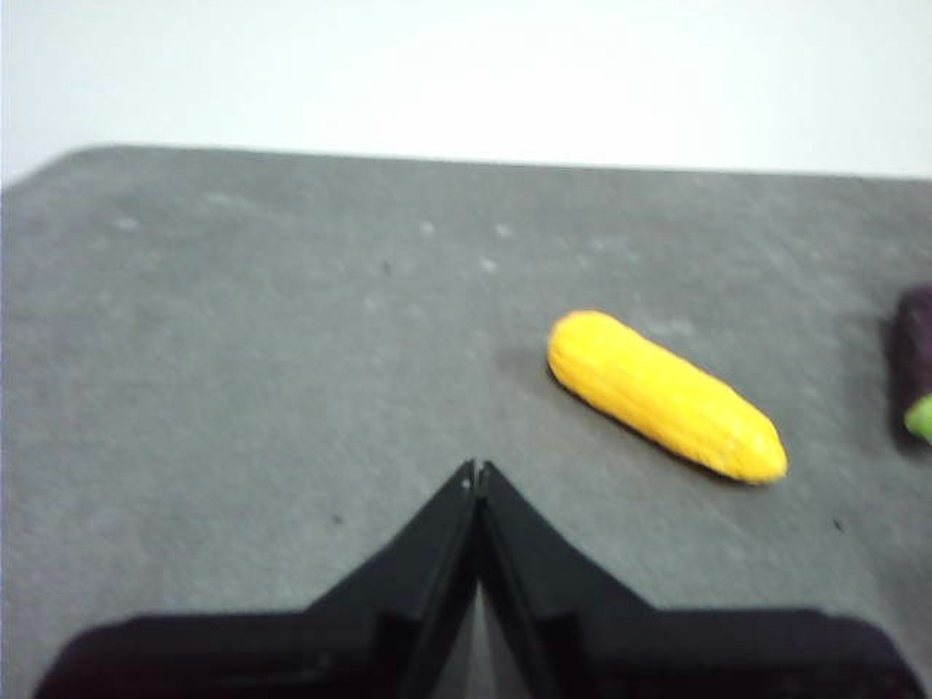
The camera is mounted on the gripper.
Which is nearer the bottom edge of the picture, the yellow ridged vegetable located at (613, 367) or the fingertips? The fingertips.
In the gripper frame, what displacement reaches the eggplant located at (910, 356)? Right by 25.6 cm, down by 6.9 cm, forward by 25.1 cm.
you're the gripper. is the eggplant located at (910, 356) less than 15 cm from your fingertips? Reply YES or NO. NO.
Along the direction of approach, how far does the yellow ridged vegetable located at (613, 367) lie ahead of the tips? 19.5 cm.
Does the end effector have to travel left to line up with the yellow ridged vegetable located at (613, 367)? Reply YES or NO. NO.
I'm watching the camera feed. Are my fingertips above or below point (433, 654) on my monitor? Above.
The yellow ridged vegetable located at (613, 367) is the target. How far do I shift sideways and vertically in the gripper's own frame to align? Right by 6.9 cm, down by 5.3 cm.
